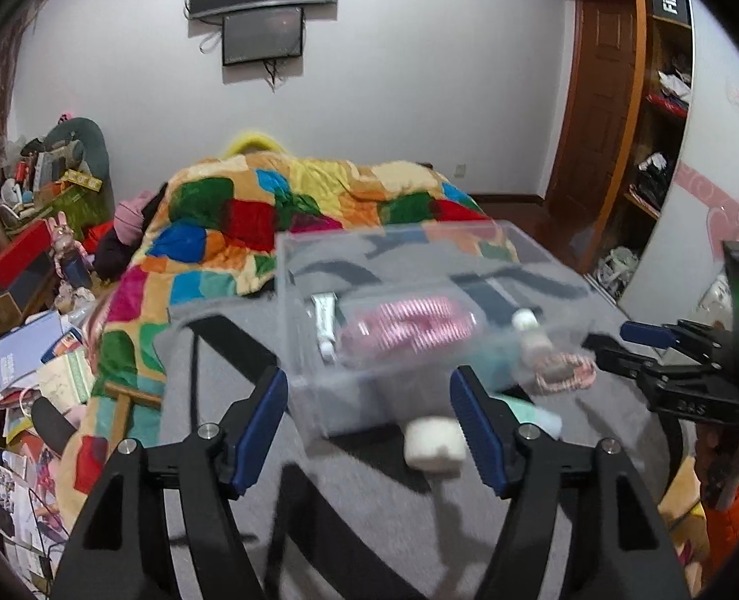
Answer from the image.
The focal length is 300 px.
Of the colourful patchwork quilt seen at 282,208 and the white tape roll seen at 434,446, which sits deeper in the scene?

colourful patchwork quilt

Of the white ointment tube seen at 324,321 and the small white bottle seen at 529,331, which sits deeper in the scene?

white ointment tube

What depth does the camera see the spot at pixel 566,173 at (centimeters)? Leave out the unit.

179.0

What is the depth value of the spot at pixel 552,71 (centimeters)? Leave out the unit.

143.8

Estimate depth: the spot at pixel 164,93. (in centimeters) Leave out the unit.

99.4

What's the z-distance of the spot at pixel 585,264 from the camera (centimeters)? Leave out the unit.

123.9

